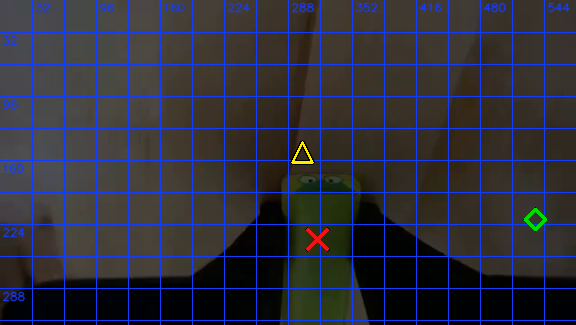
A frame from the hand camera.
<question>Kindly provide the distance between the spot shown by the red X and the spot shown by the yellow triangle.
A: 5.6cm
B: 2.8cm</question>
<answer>B</answer>
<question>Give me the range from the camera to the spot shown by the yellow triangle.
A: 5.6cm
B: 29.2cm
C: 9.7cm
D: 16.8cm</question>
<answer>C</answer>
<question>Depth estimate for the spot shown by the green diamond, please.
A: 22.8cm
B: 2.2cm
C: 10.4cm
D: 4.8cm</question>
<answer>C</answer>
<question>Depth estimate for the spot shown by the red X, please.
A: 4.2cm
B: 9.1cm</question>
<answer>B</answer>
